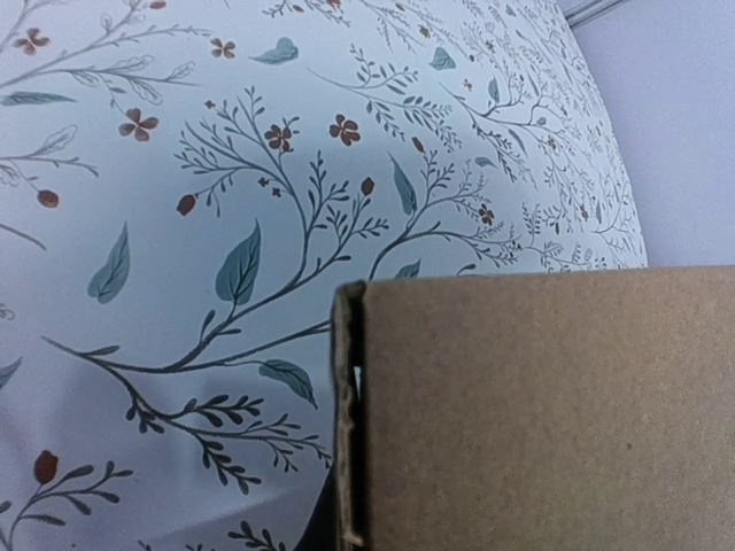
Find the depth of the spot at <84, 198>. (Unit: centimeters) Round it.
10 centimeters
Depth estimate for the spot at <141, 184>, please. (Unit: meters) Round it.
0.12 meters
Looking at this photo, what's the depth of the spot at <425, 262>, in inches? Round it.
8 inches
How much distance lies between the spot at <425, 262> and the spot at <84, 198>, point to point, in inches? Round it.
6 inches
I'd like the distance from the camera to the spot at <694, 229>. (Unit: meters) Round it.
0.46 meters
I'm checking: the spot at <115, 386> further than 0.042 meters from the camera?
yep
